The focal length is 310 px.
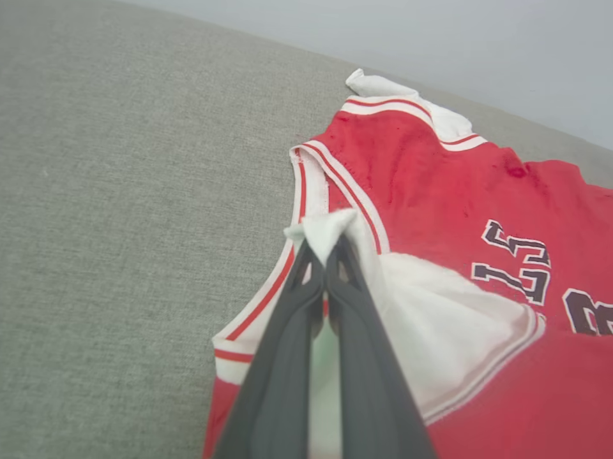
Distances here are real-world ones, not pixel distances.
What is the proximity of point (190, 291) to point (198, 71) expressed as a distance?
209 millimetres

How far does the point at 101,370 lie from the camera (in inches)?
5.74

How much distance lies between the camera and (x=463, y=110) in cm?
35.8

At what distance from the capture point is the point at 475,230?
0.224m

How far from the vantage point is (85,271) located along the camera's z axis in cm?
16.7

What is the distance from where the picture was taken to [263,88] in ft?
0.939

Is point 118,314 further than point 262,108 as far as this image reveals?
No

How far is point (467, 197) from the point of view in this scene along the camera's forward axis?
239 millimetres

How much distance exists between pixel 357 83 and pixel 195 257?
24.5cm

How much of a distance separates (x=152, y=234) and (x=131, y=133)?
86mm

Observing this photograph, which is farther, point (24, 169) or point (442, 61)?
point (442, 61)

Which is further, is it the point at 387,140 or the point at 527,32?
the point at 527,32

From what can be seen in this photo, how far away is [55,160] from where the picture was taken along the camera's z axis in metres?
0.200

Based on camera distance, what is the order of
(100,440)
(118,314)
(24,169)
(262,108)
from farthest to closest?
1. (262,108)
2. (24,169)
3. (118,314)
4. (100,440)

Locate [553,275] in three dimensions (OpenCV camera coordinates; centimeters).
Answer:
(18.7, 3.6, 21.9)

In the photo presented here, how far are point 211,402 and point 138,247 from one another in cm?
8.9

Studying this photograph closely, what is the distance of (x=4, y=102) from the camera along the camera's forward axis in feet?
0.727

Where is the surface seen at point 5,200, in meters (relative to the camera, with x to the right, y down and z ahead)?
(-0.164, -0.016, 0.181)

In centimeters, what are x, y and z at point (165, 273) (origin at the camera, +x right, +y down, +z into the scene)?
(-7.4, 2.3, 17.4)

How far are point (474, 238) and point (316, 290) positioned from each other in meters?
0.187

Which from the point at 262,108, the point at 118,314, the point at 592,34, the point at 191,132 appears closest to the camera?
the point at 118,314

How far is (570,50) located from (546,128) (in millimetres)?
242

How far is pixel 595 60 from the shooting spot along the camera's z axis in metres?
0.484
